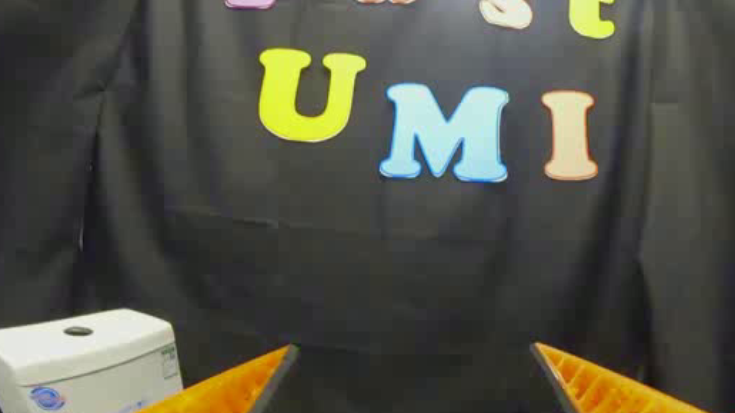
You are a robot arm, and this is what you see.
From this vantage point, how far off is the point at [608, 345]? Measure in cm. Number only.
106.4
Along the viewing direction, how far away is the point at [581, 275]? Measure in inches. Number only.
44.4
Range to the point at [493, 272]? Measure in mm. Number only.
1169
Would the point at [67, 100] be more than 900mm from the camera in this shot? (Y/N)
Y
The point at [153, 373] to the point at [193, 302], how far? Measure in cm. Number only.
63.0
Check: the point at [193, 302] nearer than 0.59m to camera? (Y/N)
N
